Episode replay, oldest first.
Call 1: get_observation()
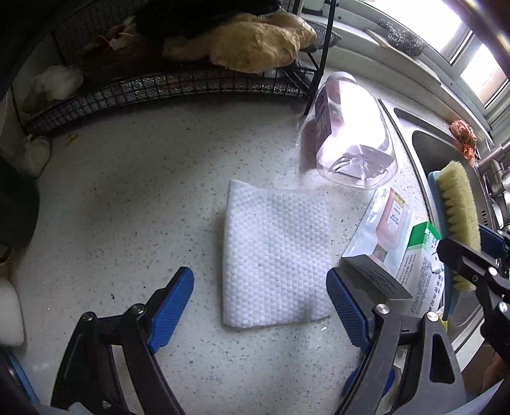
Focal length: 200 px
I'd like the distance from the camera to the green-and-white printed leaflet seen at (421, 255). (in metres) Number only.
0.126
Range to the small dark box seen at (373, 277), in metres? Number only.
0.119
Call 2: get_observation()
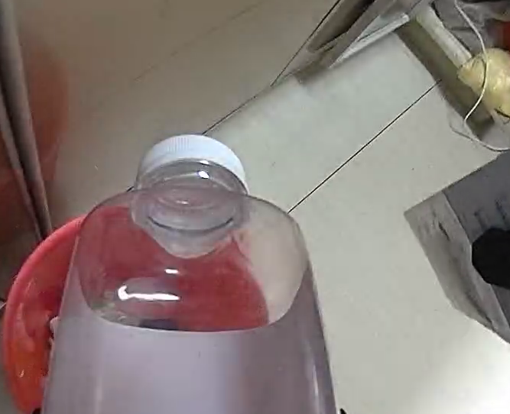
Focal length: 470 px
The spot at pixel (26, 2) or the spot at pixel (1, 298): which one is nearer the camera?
spot at pixel (26, 2)
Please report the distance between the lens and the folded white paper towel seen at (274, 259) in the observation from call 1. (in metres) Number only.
0.127
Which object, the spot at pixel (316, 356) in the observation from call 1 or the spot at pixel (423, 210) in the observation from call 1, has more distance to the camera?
spot at pixel (423, 210) in the observation from call 1
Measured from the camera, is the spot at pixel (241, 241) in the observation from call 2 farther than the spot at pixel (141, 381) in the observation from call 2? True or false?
true
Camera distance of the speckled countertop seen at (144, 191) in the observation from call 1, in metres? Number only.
0.134
